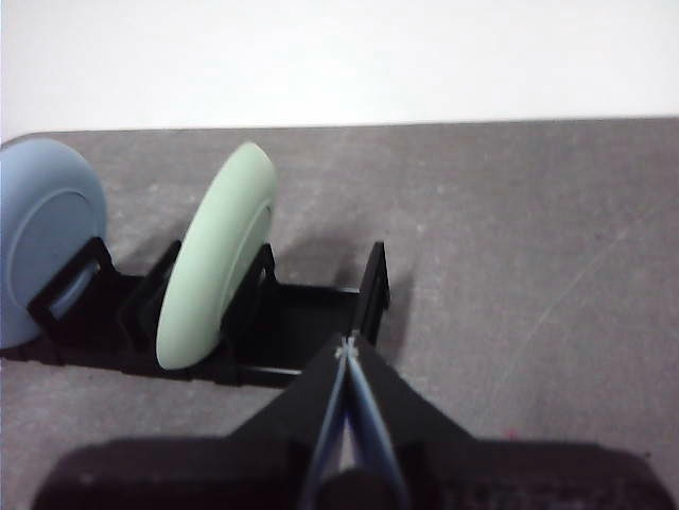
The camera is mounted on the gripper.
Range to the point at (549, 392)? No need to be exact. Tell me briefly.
Roughly 39 centimeters.
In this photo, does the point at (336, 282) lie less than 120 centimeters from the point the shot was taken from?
yes
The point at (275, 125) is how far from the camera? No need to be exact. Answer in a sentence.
It's roughly 85 centimeters from the lens.
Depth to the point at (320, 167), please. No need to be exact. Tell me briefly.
Depth: 71 centimeters.
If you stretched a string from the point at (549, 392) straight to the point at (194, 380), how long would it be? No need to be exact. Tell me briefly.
Somewhere around 31 centimeters.
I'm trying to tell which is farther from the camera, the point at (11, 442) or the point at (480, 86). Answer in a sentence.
The point at (480, 86) is further away.
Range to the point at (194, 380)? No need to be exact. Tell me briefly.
44 centimeters from the camera.
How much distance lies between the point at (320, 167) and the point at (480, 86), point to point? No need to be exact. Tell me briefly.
~28 centimeters
